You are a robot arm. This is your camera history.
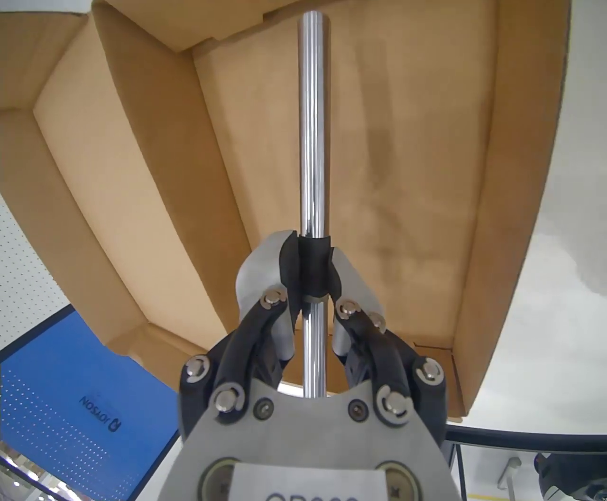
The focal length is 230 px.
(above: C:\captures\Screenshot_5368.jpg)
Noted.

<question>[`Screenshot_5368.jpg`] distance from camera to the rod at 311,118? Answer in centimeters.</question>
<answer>Maybe 11.0 cm.</answer>
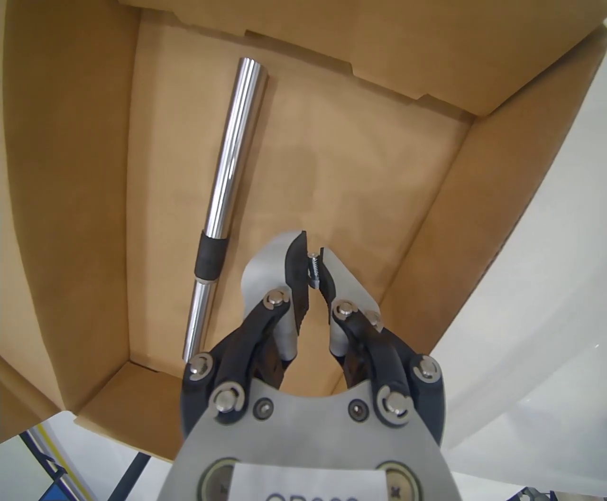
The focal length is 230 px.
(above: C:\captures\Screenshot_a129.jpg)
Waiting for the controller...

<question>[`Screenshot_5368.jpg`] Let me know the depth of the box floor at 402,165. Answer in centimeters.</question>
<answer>15.8 cm from the camera.</answer>
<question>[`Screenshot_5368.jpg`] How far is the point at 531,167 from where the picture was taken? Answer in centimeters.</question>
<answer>Estimated at 9.3 cm.</answer>
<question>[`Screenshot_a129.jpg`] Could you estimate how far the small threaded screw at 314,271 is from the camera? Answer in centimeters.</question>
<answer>Close to 12.8 cm.</answer>
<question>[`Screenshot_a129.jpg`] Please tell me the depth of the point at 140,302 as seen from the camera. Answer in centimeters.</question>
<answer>Looks like 19.0 cm.</answer>
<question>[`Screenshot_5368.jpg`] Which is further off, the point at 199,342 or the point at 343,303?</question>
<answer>The point at 199,342 is the farther one.</answer>
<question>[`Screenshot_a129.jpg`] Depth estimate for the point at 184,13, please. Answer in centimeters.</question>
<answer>That's 11.4 cm.</answer>
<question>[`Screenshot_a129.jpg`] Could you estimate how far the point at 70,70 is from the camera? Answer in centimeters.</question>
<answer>10.2 cm from the camera.</answer>
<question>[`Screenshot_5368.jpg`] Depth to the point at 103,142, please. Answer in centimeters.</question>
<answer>Around 16.4 cm.</answer>
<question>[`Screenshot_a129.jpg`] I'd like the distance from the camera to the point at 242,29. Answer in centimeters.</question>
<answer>Somewhere near 11.6 cm.</answer>
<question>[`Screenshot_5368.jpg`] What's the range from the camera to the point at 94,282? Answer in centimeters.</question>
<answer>Around 28.8 cm.</answer>
